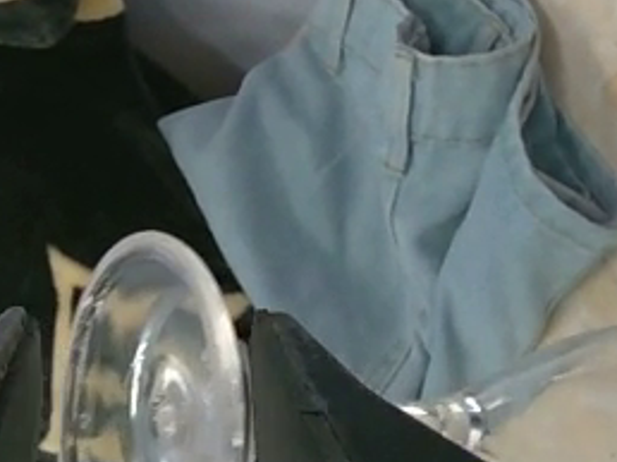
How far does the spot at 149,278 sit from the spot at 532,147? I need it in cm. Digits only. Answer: 27.0
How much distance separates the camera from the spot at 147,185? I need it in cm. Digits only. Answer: 50.7
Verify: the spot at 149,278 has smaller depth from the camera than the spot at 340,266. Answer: Yes.
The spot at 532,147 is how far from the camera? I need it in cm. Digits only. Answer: 41.2
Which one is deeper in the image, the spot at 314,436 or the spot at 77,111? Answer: spot at 77,111
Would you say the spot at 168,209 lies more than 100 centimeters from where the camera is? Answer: No.
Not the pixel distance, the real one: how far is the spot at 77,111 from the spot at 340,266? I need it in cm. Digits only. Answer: 16.5
